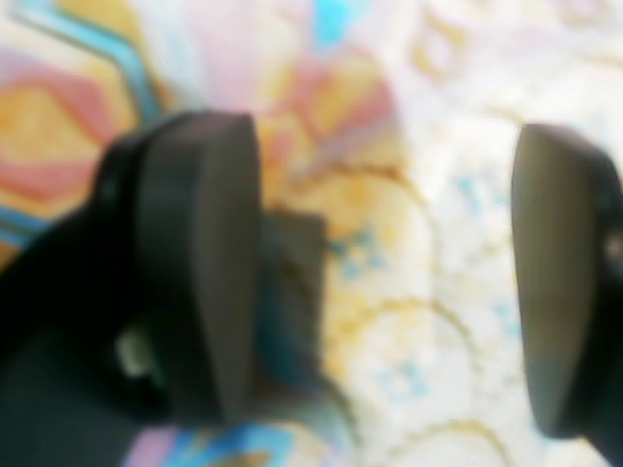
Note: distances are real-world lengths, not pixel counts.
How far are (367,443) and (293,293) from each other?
0.035 m

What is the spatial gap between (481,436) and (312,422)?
3.8cm

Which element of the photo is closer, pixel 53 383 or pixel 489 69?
pixel 53 383

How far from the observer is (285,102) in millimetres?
133

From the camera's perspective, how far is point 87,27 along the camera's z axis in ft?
0.399

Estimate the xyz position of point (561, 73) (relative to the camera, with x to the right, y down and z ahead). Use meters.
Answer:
(0.052, -0.033, 0.148)

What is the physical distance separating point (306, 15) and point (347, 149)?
25mm

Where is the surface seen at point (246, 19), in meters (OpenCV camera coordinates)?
(-0.011, -0.037, 0.129)

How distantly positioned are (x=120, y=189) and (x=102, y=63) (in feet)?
0.151

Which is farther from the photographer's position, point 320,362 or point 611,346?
point 320,362

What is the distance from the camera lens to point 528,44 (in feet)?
0.477

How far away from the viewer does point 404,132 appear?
140 millimetres

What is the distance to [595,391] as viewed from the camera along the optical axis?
0.085 metres

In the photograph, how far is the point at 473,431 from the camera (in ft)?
0.501

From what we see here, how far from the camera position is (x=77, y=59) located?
4.80 inches

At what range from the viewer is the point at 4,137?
12.0 centimetres

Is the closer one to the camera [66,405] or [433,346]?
[66,405]

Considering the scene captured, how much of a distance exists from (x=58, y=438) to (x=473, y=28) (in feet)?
0.344

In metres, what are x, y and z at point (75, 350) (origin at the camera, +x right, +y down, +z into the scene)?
(-0.025, 0.012, 0.080)

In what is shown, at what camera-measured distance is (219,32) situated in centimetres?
12.8
